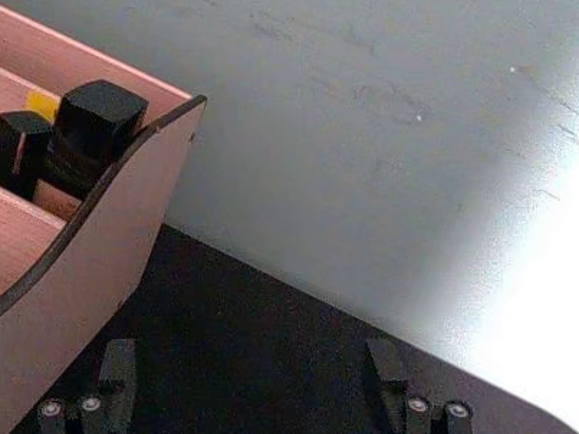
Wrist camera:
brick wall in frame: N
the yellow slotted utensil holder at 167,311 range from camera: not found
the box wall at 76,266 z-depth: 9 inches
